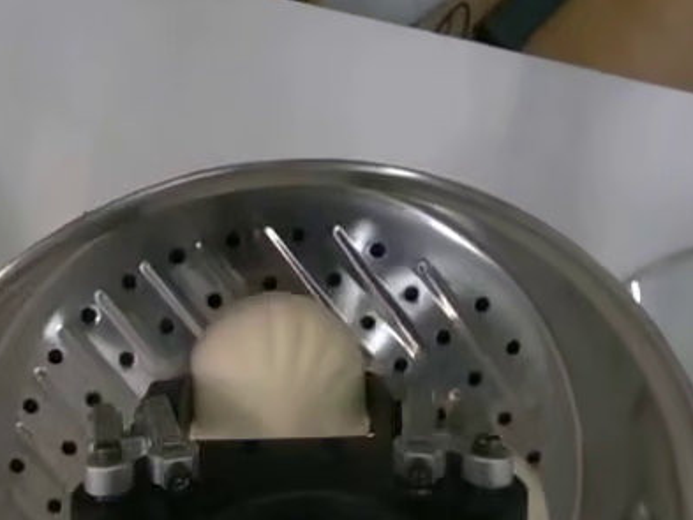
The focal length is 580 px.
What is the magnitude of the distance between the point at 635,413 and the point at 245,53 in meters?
0.294

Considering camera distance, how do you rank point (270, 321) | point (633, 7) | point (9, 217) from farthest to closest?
point (633, 7) > point (9, 217) > point (270, 321)

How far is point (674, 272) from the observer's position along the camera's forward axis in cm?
45.9

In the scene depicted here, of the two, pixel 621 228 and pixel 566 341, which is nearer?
pixel 566 341

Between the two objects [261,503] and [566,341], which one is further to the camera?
[566,341]

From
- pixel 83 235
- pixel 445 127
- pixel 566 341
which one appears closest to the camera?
pixel 83 235

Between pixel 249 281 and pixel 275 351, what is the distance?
3.7cm

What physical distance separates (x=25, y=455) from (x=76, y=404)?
33 mm

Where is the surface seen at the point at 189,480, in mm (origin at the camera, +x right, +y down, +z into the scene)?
(-40, 57, 145)

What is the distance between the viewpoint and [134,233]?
0.754ft

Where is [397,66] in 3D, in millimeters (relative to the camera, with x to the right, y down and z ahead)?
(33, -129, 396)

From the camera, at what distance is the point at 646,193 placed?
0.446m

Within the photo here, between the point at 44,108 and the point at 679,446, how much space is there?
37.4 centimetres

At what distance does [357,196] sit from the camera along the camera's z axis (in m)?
0.244

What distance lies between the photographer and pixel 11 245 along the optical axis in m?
0.357

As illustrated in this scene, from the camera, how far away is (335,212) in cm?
24.6

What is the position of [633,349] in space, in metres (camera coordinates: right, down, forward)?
(0.101, 0.032, 0.220)

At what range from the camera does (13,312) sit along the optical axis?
0.215m

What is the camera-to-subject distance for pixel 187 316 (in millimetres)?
242

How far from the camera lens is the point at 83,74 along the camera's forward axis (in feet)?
1.160

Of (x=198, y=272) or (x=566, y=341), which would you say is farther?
(x=566, y=341)

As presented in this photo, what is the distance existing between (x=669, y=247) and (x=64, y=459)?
0.428 metres

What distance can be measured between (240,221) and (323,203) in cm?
3.5
